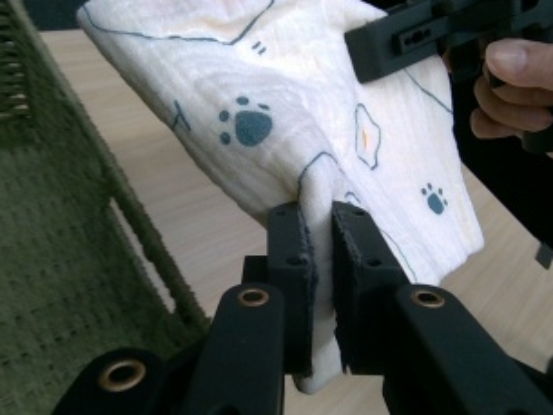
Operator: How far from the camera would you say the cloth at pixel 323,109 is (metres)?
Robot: 0.153 meters
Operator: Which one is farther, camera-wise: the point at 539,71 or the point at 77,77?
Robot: The point at 77,77
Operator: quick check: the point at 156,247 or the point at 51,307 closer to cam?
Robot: The point at 156,247
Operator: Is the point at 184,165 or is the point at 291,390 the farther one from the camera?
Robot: The point at 184,165
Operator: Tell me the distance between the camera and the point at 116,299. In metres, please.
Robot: 0.276 meters
